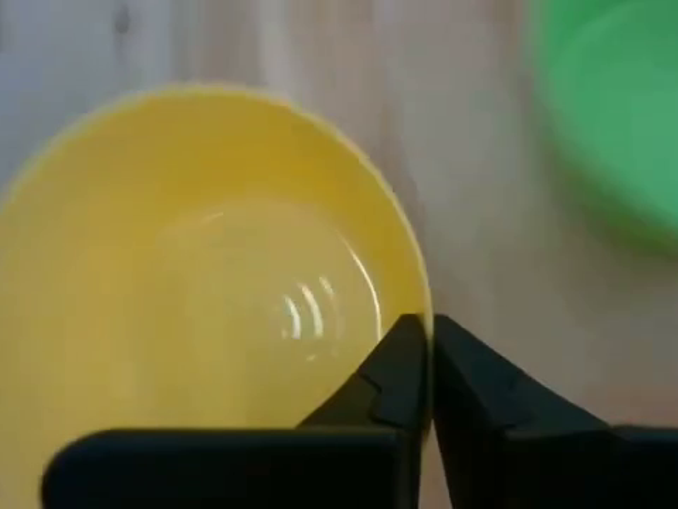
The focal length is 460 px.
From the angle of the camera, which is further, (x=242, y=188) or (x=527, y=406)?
(x=242, y=188)

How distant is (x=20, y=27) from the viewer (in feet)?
0.699

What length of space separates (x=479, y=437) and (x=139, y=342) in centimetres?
10.6

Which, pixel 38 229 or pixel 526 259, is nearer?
pixel 38 229

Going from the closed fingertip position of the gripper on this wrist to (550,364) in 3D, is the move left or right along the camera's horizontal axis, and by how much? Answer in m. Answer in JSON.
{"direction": "right", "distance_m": 0.047}

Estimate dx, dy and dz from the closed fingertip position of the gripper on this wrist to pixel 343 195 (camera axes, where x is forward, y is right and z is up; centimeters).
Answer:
(1.8, -1.9, 3.6)

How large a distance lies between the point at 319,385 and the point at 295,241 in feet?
0.137

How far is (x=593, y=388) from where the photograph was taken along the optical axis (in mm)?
136

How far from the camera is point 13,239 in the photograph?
0.123 meters

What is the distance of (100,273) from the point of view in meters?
0.136

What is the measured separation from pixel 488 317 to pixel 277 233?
7.3 centimetres

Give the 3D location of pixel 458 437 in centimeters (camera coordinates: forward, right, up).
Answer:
(7.6, 2.0, -3.1)

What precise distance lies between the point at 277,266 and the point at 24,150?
13.2 centimetres

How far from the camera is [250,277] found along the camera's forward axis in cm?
13.7

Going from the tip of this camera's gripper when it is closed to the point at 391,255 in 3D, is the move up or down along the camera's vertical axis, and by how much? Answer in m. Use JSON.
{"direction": "up", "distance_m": 0.020}

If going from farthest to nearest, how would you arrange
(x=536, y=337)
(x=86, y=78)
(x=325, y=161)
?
1. (x=86, y=78)
2. (x=536, y=337)
3. (x=325, y=161)

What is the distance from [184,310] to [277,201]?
42 millimetres

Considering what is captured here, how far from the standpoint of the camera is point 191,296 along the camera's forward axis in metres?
0.139

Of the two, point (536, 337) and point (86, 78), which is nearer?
point (536, 337)

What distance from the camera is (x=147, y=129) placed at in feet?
0.406

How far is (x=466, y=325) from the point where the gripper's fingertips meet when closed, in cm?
4.6

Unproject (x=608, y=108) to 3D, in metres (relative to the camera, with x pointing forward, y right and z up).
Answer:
(0.151, 0.094, 0.051)

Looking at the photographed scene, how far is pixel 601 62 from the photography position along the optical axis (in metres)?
0.154

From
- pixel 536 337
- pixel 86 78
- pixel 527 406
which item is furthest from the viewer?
pixel 86 78

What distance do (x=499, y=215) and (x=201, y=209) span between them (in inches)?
3.83

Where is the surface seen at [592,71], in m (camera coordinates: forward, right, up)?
(0.154, 0.090, 0.065)

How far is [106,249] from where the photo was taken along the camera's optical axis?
0.136 m
